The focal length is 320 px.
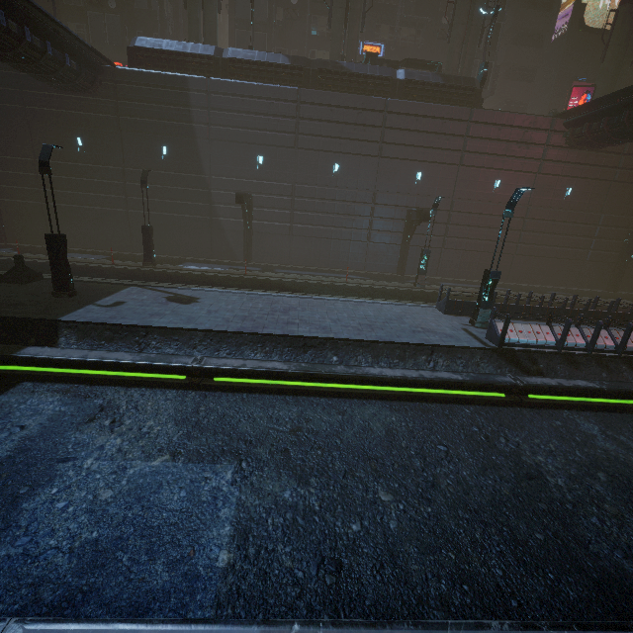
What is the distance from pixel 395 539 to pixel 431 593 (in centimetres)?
88

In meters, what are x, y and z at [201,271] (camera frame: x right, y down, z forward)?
(-7.26, -2.83, 19.94)

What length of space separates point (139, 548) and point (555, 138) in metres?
31.4

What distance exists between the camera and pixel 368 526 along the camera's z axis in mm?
5676

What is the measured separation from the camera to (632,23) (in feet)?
80.7

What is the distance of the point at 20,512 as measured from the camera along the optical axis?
17.6ft

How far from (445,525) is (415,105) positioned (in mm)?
24729

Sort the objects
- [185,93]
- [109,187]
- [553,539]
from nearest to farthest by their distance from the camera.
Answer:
[553,539] < [185,93] < [109,187]

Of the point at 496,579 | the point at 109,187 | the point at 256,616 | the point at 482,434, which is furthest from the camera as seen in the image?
the point at 109,187

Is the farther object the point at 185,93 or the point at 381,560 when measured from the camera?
the point at 185,93

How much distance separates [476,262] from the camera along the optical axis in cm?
2562

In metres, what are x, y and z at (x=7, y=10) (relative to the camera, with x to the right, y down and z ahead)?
(-13.60, -13.47, 13.93)

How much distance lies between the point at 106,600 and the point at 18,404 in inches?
245

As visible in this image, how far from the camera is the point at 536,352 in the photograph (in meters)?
11.7

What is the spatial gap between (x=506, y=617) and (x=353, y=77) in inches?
1054

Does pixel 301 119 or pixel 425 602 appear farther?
pixel 301 119

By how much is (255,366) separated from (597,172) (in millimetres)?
29516

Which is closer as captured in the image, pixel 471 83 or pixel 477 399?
pixel 477 399

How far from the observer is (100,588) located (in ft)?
14.5

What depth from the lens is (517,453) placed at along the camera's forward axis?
788cm

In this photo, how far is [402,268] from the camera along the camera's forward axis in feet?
81.1

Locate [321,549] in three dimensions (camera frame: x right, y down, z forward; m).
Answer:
(0.09, 3.84, 5.22)

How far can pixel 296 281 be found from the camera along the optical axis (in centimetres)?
1953
